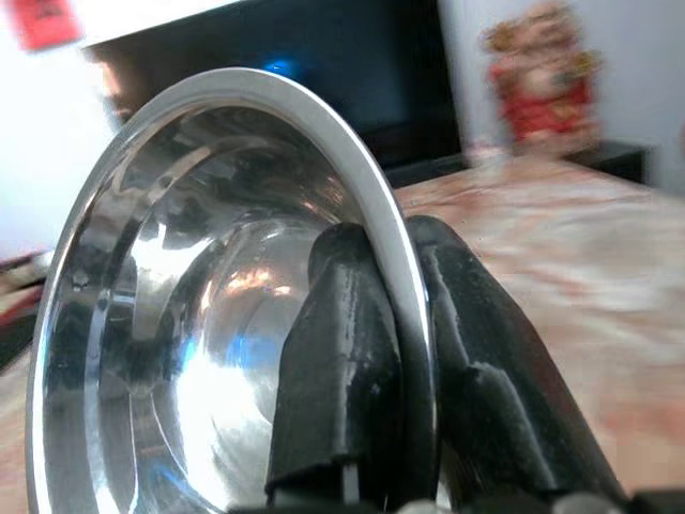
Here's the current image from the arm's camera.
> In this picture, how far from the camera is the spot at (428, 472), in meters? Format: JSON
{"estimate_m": 0.061}
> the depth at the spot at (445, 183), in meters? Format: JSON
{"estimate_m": 0.851}
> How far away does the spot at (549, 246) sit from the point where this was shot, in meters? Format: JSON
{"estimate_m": 0.473}
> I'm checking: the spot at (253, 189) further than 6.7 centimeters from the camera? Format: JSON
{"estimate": true}
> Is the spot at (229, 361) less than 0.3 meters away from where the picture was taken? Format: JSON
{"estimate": true}
